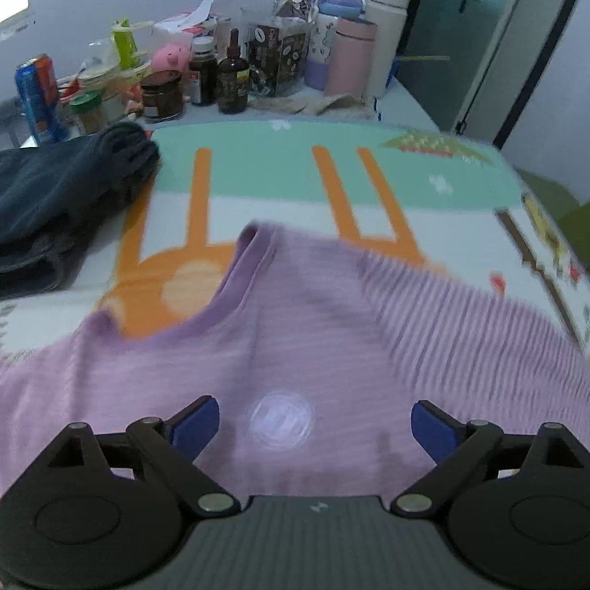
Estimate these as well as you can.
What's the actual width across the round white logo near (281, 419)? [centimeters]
Probably around 4.3 cm.
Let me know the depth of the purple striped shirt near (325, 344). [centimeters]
25.0 cm from the camera.
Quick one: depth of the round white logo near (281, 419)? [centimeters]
I'd estimate 22.0 cm.
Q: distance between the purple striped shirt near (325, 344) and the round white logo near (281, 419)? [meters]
~0.064 m
